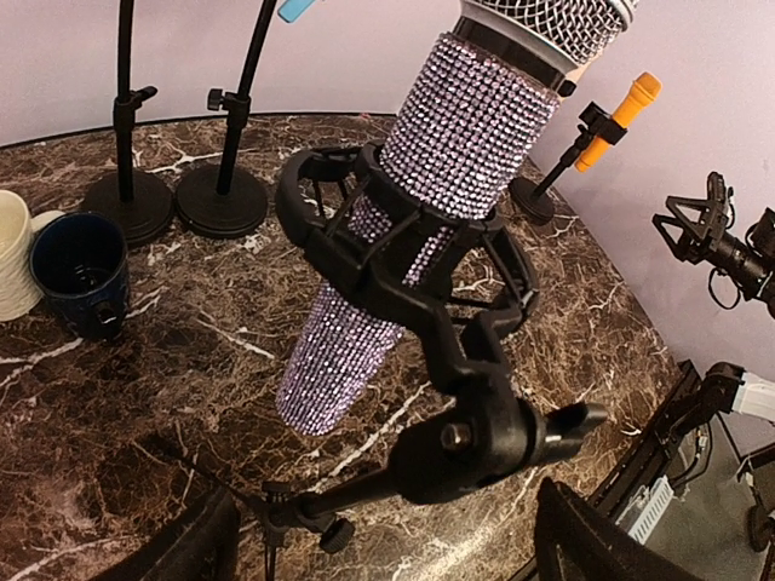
How far forward along the approach axis does the glittery microphone sit relative to the gripper's fingertips? A rough figure will do. About 5 cm along the axis.
Would a 80 cm advance of the TCP along its approach vector fall short of the tripod stand seen at (x=130, y=196)? No
For the glittery microphone, what's the left/right correction for the gripper? A rough figure will do. Approximately 3 cm to the right.
Along the gripper frame's vertical axis, how far is the glittery microphone from where the gripper points? A rough figure will do. Approximately 10 cm up.
Which way must you shift to be aligned with the tripod stand seen at (x=130, y=196): left or right? From what I can see, left.
Horizontal alignment with the blue mug seen at (x=79, y=269) requires moving which way, left or right? That's left.
How much reach is still needed along the approach axis to get level with the cream mug seen at (x=19, y=295)? A rough figure will do. Still 19 cm.
